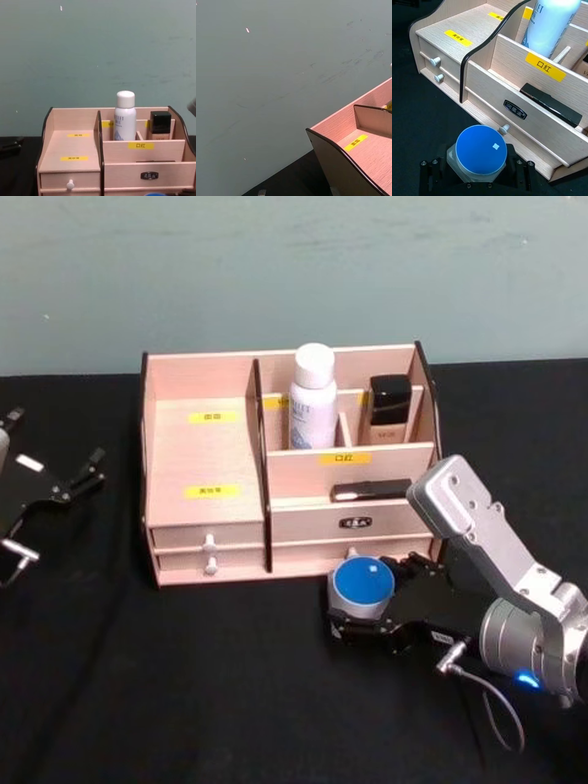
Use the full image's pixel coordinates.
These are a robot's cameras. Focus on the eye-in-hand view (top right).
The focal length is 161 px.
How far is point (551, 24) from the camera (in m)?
0.174
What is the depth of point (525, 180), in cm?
12.3
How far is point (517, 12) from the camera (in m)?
0.218
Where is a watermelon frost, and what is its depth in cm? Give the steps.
Pixel: (480, 152)
Edge pixels: (457, 138), (500, 172)
Apparent size = sqrt((500 - 457)^2 + (172 - 138)^2) = 55 px
Real size: about 5.8 cm
Depth = focal length * real size / apparent size = 161 * 5.8 / 55 = 17.0 cm
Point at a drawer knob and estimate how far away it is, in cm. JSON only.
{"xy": [503, 129], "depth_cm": 21.5}
